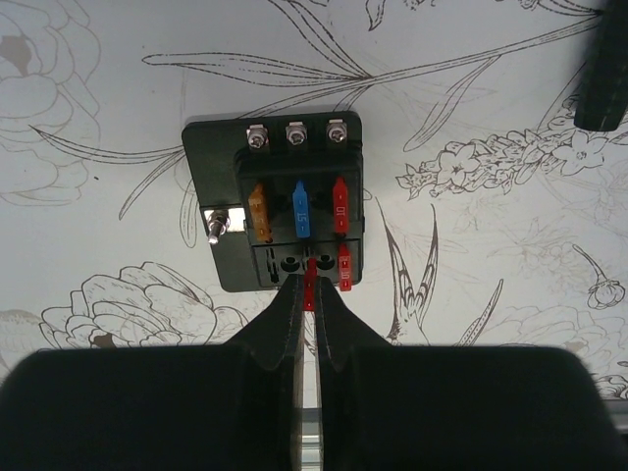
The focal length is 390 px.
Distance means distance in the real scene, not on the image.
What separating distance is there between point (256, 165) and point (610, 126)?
0.128 m

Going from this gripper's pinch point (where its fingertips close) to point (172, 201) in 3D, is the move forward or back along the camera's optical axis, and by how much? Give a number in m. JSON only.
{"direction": "forward", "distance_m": 0.021}

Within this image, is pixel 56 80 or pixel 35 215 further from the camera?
pixel 35 215

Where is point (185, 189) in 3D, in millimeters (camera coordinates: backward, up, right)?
(-168, 21, -56)

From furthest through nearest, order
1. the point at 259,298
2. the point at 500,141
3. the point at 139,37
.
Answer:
the point at 259,298
the point at 500,141
the point at 139,37

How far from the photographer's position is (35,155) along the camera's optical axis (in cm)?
15.8

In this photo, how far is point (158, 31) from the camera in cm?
13.3

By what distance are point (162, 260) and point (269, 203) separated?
7.5 centimetres

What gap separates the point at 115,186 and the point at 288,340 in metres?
0.124

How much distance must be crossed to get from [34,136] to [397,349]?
17.7 cm

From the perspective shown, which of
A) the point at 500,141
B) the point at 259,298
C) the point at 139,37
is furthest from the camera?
the point at 259,298

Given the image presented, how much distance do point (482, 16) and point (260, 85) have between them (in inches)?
3.21

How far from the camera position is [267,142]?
0.480 ft

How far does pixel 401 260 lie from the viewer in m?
0.191

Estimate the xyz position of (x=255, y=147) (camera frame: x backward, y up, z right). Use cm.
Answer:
(-14.7, 3.4, -2.2)

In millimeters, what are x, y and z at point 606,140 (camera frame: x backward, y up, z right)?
(-157, 40, 121)

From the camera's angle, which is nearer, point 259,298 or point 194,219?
point 194,219

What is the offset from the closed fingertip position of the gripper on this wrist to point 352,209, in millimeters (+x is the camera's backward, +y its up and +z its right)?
(-1, 29, 21)

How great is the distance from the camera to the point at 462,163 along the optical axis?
16.2 centimetres

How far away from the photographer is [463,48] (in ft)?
0.450

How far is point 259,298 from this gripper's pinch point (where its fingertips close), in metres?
0.061

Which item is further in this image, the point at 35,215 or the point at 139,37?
the point at 35,215

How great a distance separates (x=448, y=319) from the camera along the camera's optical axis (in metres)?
0.214

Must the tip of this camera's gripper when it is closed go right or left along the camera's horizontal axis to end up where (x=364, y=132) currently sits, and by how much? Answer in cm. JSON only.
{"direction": "right", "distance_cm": 2.6}

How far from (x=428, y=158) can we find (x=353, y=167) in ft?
0.129

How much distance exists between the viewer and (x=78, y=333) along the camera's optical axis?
0.715 feet

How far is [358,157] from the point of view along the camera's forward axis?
145 mm
